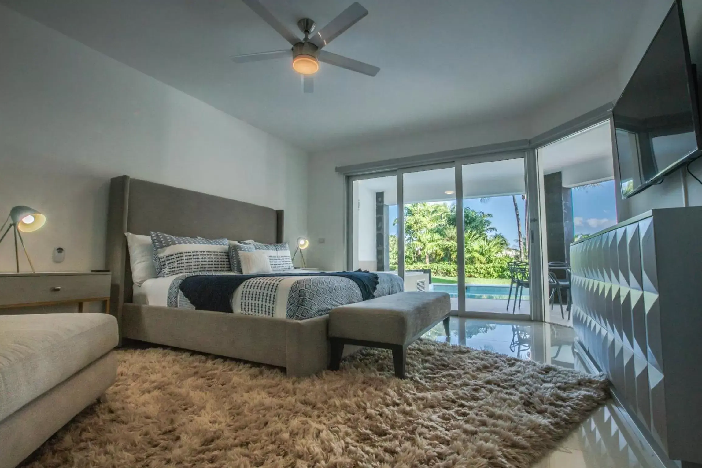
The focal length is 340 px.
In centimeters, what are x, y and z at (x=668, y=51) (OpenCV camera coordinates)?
(155, -89, 166)

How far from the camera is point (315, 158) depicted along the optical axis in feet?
18.3

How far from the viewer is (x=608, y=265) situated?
1.71 m

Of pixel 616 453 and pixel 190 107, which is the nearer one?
pixel 616 453

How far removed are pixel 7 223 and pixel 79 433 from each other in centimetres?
190

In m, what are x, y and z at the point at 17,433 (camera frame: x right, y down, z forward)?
(-0.94, 0.56, 0.96)

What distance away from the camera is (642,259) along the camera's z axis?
124 cm

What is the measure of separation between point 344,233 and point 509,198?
2.34m

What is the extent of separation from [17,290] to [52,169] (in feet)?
3.34

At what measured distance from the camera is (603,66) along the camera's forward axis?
3.10 m

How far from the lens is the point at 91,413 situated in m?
1.49

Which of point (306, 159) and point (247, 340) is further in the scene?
point (306, 159)

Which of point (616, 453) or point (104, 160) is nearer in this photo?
point (616, 453)

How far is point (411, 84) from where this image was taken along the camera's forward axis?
11.3ft

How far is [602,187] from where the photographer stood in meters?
3.46

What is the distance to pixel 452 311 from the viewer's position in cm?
449

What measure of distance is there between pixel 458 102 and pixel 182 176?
10.3ft

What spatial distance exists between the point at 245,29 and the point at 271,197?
244 centimetres

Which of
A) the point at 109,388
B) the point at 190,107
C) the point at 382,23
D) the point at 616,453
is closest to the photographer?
the point at 616,453

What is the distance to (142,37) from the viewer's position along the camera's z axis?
8.86 ft

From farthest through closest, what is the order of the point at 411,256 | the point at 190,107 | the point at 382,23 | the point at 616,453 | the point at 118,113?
1. the point at 411,256
2. the point at 190,107
3. the point at 118,113
4. the point at 382,23
5. the point at 616,453

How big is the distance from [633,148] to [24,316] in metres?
3.34

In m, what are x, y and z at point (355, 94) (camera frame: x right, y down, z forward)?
(0.04, -1.49, 3.63)
